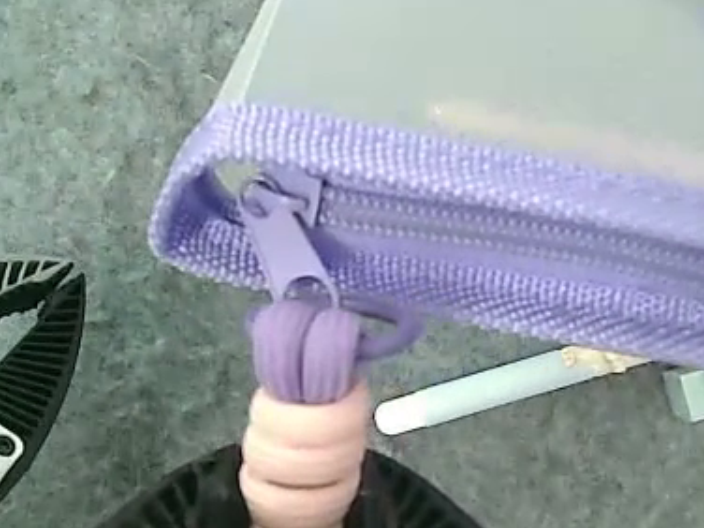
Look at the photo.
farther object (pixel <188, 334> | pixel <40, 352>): pixel <188, 334>
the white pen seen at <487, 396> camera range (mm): 278
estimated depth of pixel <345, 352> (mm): 111
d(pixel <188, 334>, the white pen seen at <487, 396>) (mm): 103
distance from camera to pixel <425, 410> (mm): 278
